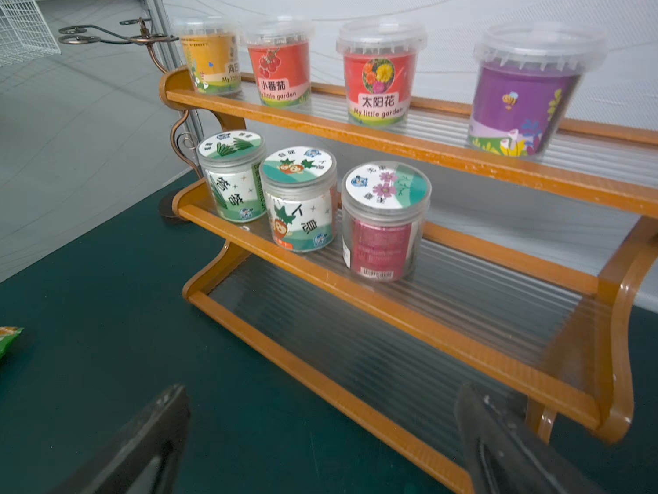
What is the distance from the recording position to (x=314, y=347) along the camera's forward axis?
0.43m

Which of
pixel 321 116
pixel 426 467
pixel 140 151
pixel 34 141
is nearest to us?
pixel 321 116

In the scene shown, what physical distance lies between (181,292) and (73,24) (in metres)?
0.53

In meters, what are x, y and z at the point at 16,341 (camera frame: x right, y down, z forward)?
(-0.489, 0.136, 0.450)

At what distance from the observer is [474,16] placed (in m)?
0.41

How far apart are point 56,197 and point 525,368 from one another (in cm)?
83.2

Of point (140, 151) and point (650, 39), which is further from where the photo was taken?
point (140, 151)

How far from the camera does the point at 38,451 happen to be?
34.7 centimetres

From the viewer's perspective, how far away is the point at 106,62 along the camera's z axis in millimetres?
596

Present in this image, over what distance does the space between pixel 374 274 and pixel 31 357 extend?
522 mm

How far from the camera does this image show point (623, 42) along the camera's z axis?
0.35 m

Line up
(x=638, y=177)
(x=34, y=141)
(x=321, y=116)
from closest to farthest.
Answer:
(x=638, y=177)
(x=321, y=116)
(x=34, y=141)

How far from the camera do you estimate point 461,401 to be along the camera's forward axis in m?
0.10

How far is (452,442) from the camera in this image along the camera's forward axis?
350 millimetres

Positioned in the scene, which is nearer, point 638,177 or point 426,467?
point 638,177

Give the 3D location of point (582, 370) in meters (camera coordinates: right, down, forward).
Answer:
(0.213, 0.097, 0.260)

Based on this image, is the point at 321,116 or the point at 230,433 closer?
the point at 321,116

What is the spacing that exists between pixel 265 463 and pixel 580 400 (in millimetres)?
306

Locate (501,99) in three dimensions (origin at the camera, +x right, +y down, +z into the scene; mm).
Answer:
(111, -89, 192)

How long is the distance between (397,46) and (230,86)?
0.20 metres

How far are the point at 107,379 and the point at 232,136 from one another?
358mm

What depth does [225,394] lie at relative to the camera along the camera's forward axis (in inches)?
15.44

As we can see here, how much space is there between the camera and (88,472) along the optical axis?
0.210 ft
